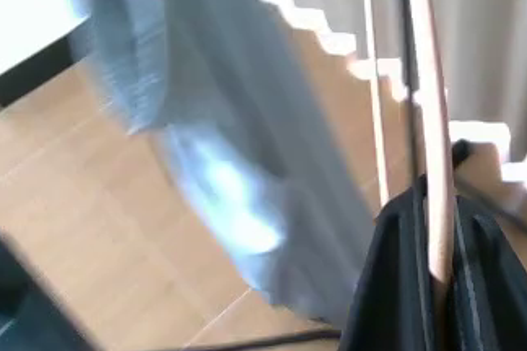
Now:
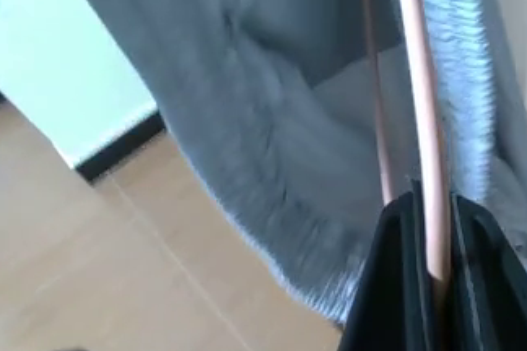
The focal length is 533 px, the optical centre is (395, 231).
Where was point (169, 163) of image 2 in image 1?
[82, 93]
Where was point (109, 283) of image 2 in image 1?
[23, 210]
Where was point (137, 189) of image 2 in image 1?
[51, 115]
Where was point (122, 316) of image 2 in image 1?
[38, 242]
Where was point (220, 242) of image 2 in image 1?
[142, 170]
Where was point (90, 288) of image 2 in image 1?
[1, 215]
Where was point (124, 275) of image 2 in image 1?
[39, 202]
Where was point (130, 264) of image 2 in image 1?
[46, 191]
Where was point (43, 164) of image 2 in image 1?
out of view
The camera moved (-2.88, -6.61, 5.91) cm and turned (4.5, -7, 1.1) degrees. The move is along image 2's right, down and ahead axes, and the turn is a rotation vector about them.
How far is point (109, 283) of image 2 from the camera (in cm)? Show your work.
Match in image 1: (23, 210)
Lens distortion: too large to triangulate
Estimated depth ≈ 143.7 cm
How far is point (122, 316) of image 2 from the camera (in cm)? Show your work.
Match in image 1: (38, 242)
Lens distortion: small
Without the rotation = (38, 242) rotated by (-4.5, 7, -1.1) degrees = (125, 288)
Shift in y = 288 - 316 = -28 px
Pixels from centre = 288 - 231 = 57 px
Depth = (focal length · move down - pixels from centre · move ahead) / shift = (533 · (-6.61) - 57 · 5.91) / (-28) = (-3523.13 - 336.87) / (-28) = -3860 / (-28) = 137.9 cm
